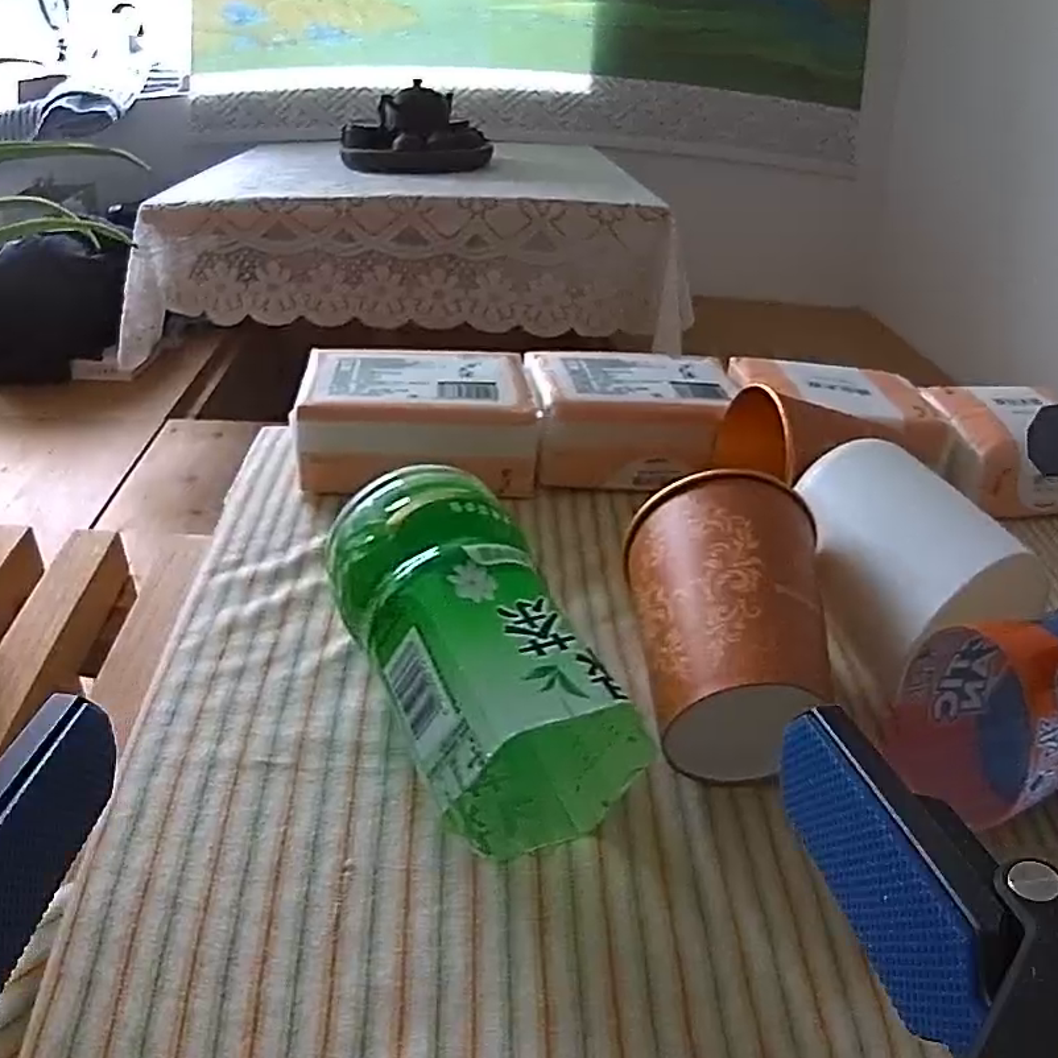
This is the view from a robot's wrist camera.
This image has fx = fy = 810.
Question: If this photo were rotated 90 degrees counterclockwise, would the brown patterned cup be above or below the green bottle seen at [483, 658]?
Answer: Above

Question: If objects are stored in an array ordered by image column, with index 0 at the left, which gets the last index: the brown patterned cup or the green bottle seen at [483, 658]?
Answer: The brown patterned cup

